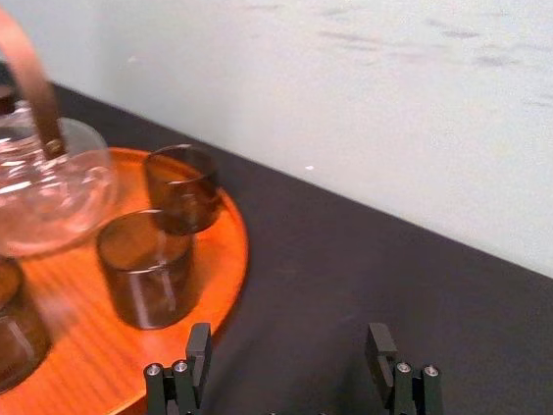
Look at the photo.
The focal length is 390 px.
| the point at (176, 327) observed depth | 28 centimetres |
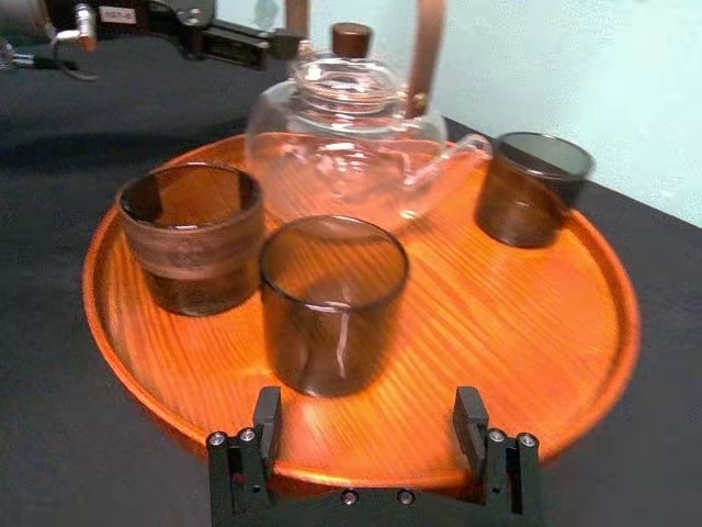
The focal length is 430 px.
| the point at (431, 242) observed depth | 30 centimetres |
